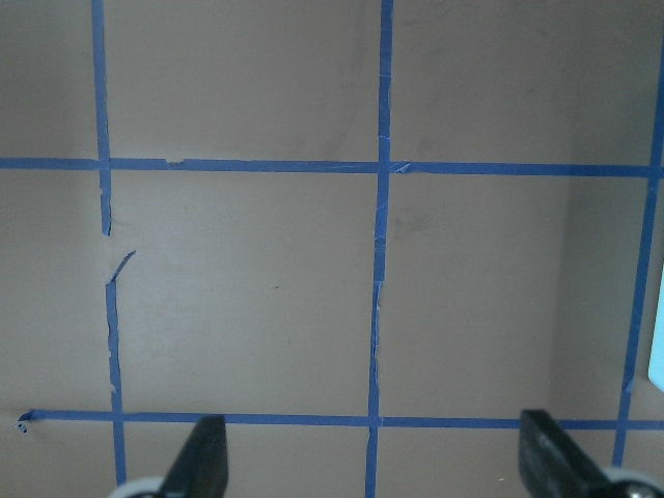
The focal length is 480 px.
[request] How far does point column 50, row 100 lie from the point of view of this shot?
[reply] 0.415m.
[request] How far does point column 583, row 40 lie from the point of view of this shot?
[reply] 0.402m.
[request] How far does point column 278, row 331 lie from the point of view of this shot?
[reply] 0.448m.
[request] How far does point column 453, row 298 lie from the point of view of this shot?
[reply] 0.441m.
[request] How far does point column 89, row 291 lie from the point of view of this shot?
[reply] 0.443m.
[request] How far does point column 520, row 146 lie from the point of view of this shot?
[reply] 0.417m.
